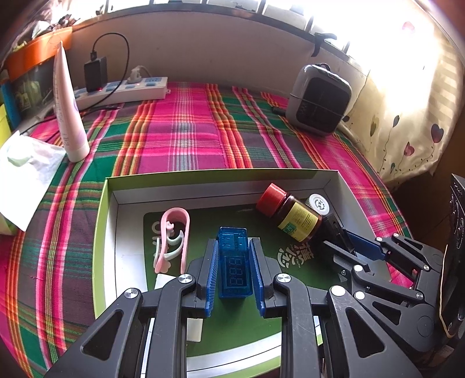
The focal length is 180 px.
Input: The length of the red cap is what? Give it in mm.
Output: 26mm.
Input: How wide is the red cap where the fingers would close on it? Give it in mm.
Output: Roughly 17mm.
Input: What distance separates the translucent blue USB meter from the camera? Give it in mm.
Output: Somewhere near 127mm.
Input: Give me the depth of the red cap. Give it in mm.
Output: About 146mm from the camera.
